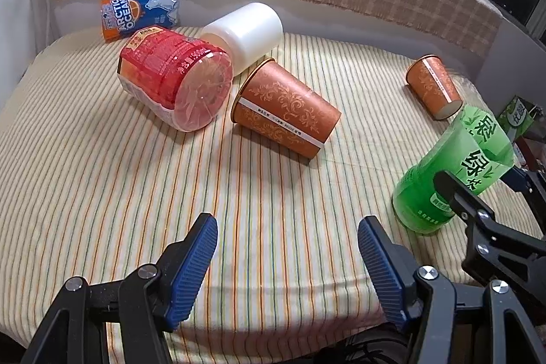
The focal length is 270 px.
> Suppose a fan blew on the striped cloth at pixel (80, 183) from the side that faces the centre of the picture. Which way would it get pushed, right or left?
Left
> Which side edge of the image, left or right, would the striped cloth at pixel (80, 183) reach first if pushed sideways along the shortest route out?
Left
